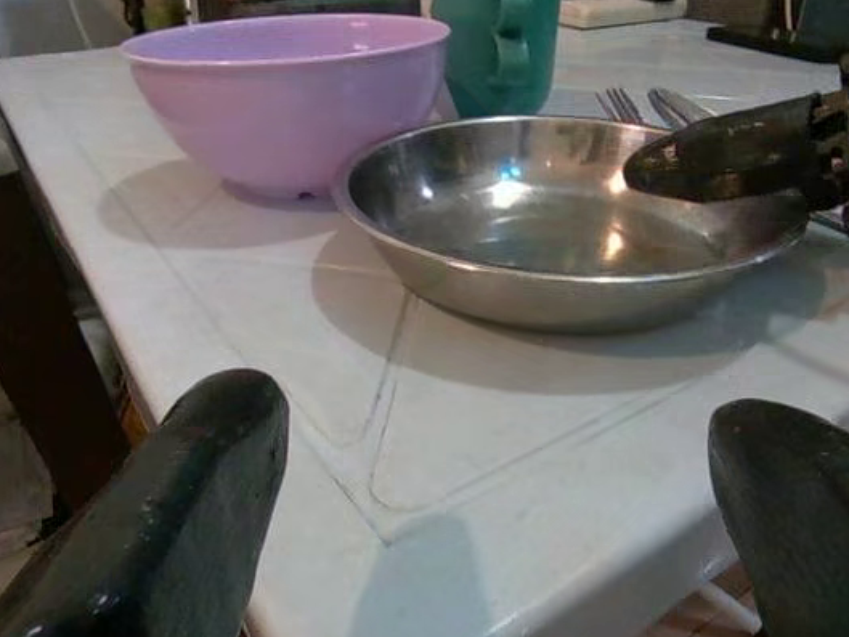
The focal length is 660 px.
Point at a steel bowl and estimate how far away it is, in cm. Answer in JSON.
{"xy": [504, 219], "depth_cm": 27.0}
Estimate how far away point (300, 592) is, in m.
0.130
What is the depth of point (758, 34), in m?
0.636
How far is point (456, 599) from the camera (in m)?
0.127
